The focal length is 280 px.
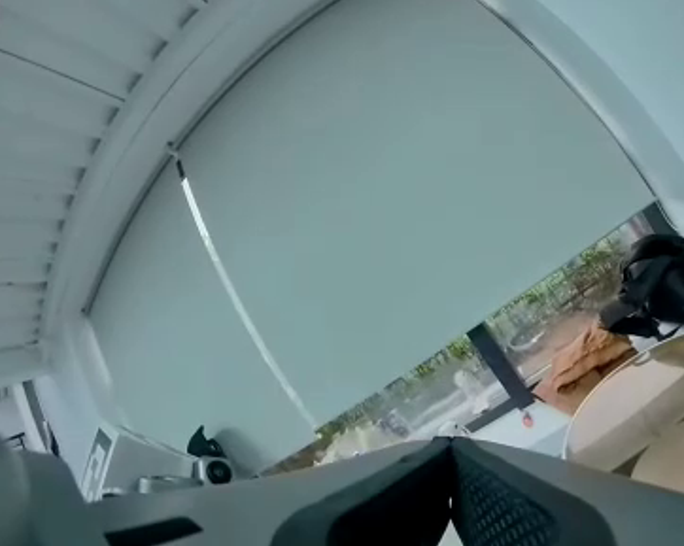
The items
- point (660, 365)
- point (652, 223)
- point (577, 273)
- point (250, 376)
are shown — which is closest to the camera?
point (660, 365)

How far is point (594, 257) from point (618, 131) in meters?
0.646

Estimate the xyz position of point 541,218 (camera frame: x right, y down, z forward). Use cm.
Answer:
(69.3, -21.8, 84.4)

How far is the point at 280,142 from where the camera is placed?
137.2 centimetres

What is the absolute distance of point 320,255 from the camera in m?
1.241

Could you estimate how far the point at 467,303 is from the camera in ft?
3.140

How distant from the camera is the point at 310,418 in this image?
126.2 cm

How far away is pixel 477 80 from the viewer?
977 mm

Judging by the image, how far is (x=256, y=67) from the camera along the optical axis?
59.65 inches

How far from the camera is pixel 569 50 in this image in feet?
2.312

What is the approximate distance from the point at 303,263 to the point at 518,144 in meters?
0.999

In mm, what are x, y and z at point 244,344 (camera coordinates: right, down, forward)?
(-486, 338, 1433)

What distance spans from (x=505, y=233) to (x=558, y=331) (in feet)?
2.139

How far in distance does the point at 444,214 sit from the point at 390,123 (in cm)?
46.3

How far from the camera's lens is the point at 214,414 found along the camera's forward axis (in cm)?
156.6

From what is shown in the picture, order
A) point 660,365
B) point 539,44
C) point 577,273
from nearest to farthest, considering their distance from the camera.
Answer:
point 660,365
point 539,44
point 577,273

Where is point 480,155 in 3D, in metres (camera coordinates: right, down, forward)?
(0.494, -0.462, 0.957)

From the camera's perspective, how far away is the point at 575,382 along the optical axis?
66.2 cm

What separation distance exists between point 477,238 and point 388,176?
17.10 inches

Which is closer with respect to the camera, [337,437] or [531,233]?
[531,233]

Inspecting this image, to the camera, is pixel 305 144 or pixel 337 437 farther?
pixel 337 437

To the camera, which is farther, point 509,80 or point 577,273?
point 577,273

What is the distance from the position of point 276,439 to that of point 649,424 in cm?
159.2
